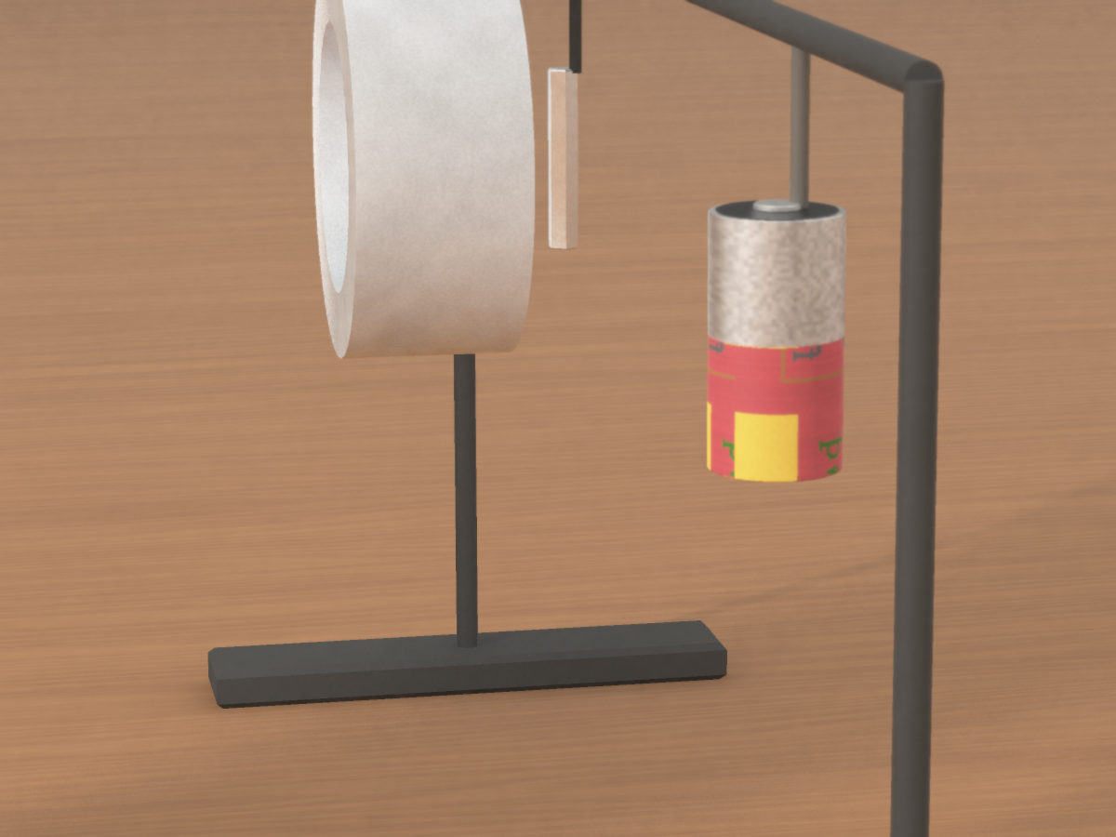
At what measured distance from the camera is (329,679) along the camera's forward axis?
105.2 centimetres

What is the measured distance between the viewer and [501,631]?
1.088 m

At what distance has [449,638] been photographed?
3.547ft

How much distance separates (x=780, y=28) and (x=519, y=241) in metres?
0.285

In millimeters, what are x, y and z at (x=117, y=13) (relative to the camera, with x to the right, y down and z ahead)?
(-402, -370, 3130)

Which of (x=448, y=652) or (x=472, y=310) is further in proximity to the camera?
(x=448, y=652)

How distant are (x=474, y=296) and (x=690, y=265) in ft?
2.924

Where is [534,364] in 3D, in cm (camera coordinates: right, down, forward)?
(-1.1, -2.5, 156.2)

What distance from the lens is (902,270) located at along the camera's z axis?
56.9 cm

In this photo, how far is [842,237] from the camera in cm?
64.2

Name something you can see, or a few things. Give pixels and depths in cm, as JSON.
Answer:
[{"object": "battery", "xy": [776, 340], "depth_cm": 63.8}]

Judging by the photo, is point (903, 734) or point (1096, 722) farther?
point (1096, 722)

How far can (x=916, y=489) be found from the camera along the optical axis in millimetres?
575

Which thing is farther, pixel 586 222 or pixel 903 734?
pixel 586 222

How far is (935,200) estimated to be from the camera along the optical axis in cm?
56.5

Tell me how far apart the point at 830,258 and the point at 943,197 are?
4.645 ft

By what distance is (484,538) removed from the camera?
1.251 m

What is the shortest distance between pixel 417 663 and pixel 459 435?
2.82 inches
